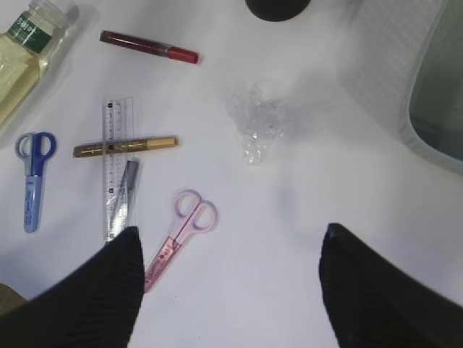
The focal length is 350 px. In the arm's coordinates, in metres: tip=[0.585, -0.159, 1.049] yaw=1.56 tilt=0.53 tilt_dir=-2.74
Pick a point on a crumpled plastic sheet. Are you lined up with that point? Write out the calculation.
Crumpled plastic sheet: pixel (257, 125)
Where the gripper would land: (282, 197)
Error right in the picture ≈ -0.026 m
Error up in the picture ≈ 0.079 m
Picture right, in the arm's axes = (cos(yaw), sin(yaw)) = (cos(1.56), sin(1.56)) = (0.011, 1.000)
Picture up, in the arm's axes = (-sin(yaw), cos(yaw)) = (-1.000, 0.011)
Move = error right × picture right + error up × picture up = -0.026 × (0.011, 1.000) + 0.079 × (-1.000, 0.011) = (-0.079, -0.025) m
New position = tip + move = (0.585, -0.159) + (-0.079, -0.025) = (0.506, -0.184) m
Distance to move = √((-0.079)² + (-0.025)²) = 0.083 m
Lined up (within 0.02 m)? 0.083 ≥ 0.02, so no
